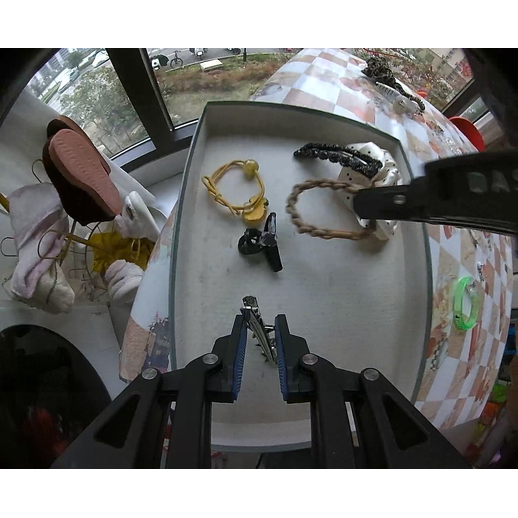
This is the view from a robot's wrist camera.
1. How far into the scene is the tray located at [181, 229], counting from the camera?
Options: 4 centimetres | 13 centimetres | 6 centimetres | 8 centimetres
13 centimetres
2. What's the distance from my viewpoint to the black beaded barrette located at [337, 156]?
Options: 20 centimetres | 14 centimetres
14 centimetres
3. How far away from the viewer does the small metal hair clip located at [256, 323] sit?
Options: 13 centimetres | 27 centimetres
13 centimetres
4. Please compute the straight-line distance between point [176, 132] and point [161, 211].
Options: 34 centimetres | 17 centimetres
34 centimetres
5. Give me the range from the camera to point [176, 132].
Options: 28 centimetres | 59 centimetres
59 centimetres
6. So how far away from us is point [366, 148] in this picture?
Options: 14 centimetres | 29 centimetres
14 centimetres
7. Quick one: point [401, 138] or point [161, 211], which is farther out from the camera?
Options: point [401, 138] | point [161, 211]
point [161, 211]
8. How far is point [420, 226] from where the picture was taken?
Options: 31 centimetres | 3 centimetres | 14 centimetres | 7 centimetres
14 centimetres
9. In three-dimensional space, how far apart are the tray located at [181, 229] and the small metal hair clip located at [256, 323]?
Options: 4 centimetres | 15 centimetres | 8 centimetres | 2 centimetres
8 centimetres
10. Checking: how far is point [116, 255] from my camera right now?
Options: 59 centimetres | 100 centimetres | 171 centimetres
59 centimetres
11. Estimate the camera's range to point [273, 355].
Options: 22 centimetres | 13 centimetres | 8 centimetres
13 centimetres
